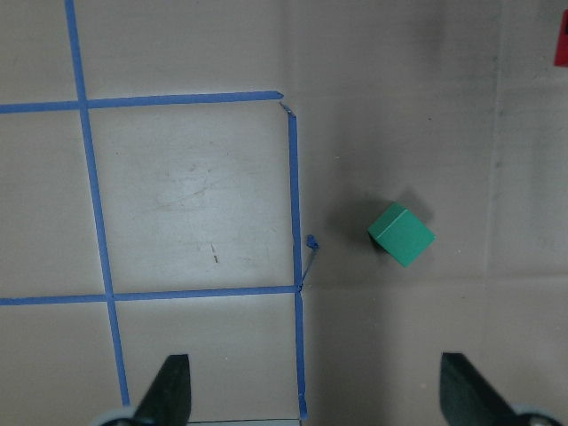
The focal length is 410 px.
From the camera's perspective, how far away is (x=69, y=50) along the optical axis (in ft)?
1.503

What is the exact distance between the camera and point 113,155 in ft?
1.589

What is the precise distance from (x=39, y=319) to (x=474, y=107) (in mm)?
597

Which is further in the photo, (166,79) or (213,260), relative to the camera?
(213,260)

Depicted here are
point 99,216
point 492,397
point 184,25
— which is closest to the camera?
point 492,397

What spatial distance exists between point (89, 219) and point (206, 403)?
0.946ft

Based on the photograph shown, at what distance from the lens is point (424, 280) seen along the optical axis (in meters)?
0.523

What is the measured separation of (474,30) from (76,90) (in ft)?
1.486

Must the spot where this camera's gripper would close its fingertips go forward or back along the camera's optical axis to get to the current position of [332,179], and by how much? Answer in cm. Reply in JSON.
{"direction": "forward", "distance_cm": 33.3}

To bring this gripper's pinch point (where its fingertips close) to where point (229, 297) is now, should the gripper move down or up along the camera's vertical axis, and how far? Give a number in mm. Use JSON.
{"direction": "down", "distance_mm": 49}

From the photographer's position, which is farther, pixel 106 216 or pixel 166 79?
pixel 106 216

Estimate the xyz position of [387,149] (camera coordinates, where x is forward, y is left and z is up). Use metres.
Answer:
(0.486, -0.119, 0.077)

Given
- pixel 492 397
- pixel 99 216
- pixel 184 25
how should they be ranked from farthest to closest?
pixel 99 216 → pixel 184 25 → pixel 492 397

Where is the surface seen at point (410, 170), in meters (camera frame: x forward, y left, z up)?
(0.492, -0.148, 0.053)

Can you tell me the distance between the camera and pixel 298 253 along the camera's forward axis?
0.513m

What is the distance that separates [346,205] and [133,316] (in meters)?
0.306

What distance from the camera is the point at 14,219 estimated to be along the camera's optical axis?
49.9 centimetres

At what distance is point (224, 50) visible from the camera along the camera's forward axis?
0.460 metres

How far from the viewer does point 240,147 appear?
19.05 inches

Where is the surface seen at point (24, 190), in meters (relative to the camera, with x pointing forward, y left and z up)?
(0.492, 0.314, 0.029)

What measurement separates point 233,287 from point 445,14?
402 millimetres

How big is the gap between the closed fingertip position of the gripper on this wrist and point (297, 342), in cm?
39.5

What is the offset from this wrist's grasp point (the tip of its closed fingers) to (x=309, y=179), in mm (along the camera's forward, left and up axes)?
(333, -15, 99)

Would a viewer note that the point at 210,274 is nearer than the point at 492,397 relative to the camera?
No

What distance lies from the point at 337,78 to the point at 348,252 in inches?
8.19

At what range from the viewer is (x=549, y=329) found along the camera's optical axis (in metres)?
0.540

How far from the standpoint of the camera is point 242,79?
46.7cm
